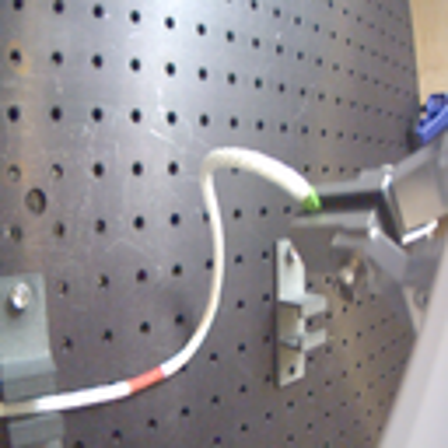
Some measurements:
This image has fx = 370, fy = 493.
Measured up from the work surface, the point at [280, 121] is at 0 centimeters.
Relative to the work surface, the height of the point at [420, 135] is 2 centimeters.
